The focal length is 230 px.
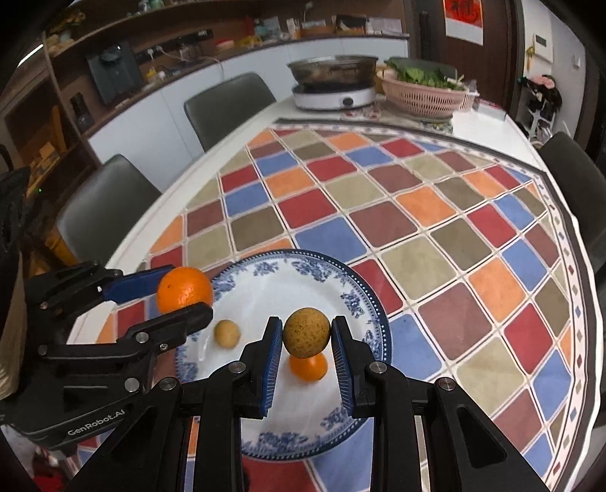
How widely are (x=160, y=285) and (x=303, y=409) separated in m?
0.15

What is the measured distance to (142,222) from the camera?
394mm

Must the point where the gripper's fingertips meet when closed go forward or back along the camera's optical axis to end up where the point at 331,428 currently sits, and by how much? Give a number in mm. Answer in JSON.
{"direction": "forward", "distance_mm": 25}

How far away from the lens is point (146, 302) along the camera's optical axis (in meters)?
0.27

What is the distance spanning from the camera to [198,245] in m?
0.32

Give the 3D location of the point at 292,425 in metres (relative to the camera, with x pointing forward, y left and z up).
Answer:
(0.164, 0.011, -0.141)

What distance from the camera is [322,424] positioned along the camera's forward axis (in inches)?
6.26

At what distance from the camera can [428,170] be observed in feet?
1.10

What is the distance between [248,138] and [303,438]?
0.60 meters

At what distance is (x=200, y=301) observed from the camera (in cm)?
13.2

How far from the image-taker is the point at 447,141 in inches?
15.34

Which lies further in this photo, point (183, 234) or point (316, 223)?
point (183, 234)

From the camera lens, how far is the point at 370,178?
33.8cm

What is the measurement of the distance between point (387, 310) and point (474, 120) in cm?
67.7

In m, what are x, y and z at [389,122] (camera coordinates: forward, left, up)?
(0.463, -0.200, 0.334)

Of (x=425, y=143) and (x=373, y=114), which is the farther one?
(x=373, y=114)

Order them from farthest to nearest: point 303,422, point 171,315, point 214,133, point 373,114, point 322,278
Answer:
point 214,133, point 373,114, point 322,278, point 303,422, point 171,315

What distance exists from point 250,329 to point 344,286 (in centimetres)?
10.5

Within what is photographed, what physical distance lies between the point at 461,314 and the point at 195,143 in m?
1.19

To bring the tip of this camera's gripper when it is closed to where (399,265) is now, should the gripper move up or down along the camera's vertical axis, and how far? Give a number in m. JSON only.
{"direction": "up", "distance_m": 0.032}

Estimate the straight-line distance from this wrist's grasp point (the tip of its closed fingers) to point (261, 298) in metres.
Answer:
0.13

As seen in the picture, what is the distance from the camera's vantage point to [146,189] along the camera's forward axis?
64.6 centimetres

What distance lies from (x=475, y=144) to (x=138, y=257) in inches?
28.74

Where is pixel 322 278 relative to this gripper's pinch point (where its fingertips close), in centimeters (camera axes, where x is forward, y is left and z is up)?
(11.1, -1.6, 1.8)

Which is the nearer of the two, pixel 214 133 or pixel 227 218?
pixel 227 218

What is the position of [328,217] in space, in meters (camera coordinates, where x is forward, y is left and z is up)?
(0.303, -0.029, 0.058)

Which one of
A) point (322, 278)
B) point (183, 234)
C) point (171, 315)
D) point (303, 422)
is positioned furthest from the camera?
point (183, 234)
